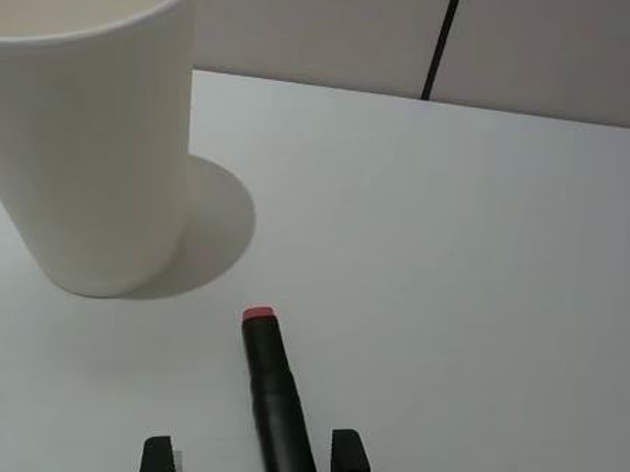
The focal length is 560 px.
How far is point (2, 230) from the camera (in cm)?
25.4
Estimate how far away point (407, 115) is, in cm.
29.4
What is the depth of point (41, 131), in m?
0.17
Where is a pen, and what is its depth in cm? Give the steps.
Pixel: (281, 425)
Edges: (261, 448), (308, 437)
Span in the image = √((308 - 261)² + (448 - 437)²) = 48 px
Physical span ≈ 1.6 cm
Distance from the camera = focal length × physical span / span in the image = 560 × 1.6 / 48 = 18.7 cm
